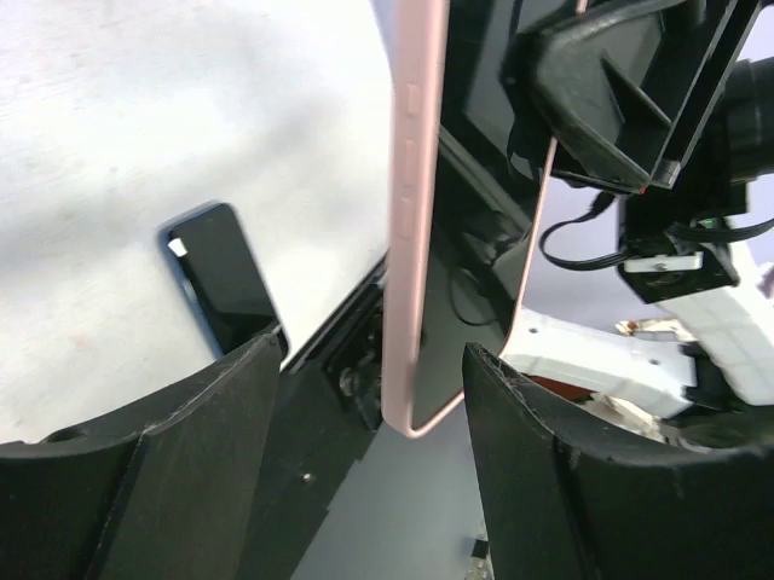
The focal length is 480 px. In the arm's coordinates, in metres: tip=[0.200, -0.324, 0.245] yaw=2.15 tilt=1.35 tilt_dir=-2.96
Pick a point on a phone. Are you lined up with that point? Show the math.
Phone: at (206, 244)
Spot straight below the gripper: (368, 350)
Error right in the image ≈ 0.097 m (measured parallel to the ground, though from here the point appears left of the landing spot)
Error up in the image ≈ 0.100 m
Image right, in the arm's axes = (cos(yaw), sin(yaw)) = (cos(2.15), sin(2.15)) = (-0.547, 0.837)
Image up, in the arm's axes = (-sin(yaw), cos(yaw)) = (-0.837, -0.547)
Move = error right * image right + error up * image up = 0.097 * (-0.547, 0.837) + 0.100 * (-0.837, -0.547) = (-0.137, 0.026) m
New position = tip + move = (0.200, -0.324) + (-0.137, 0.026) = (0.063, -0.298) m
Length of the move = sqrt((-0.137)^2 + 0.026^2) = 0.139 m
Lined up (within 0.02 m)? 0.139 >= 0.02, so no
